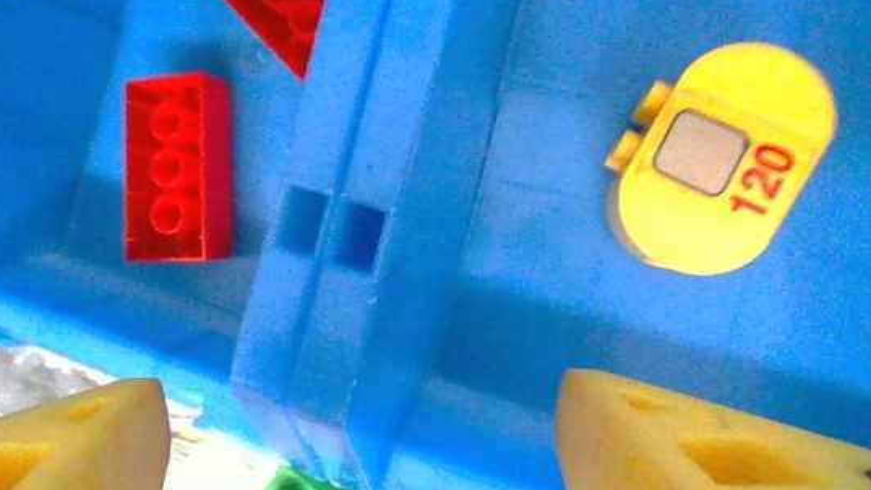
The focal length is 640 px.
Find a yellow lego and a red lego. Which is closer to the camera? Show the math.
Yellow lego: pixel (727, 150), depth: about 15.6 cm
Red lego: pixel (179, 116), depth: about 22.0 cm
Compare the depths: 15.6 < 22.0
Closer: yellow lego
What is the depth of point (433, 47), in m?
0.115
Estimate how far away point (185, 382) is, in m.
0.174
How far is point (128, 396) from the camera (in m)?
0.082
